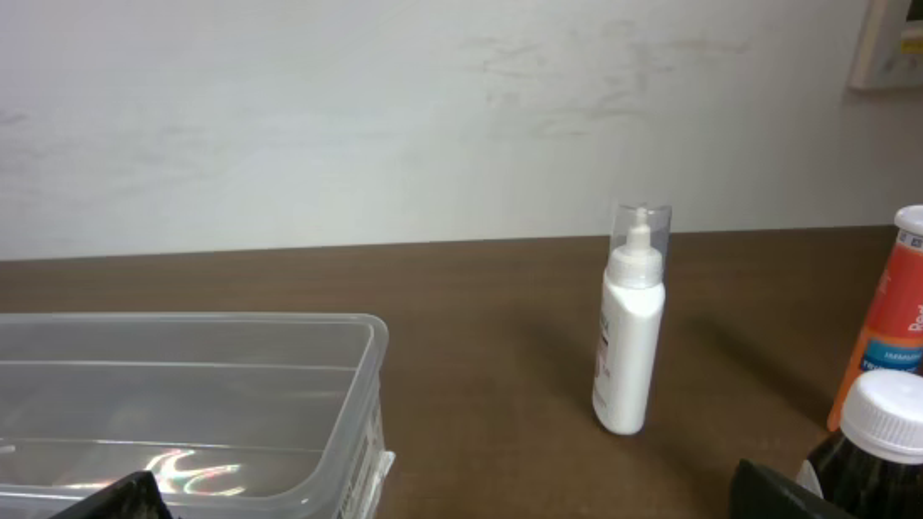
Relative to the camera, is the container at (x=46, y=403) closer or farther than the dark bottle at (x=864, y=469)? farther
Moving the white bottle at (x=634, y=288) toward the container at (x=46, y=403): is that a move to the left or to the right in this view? left
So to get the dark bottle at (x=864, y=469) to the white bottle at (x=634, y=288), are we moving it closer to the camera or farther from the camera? farther
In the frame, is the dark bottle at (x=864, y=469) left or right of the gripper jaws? right
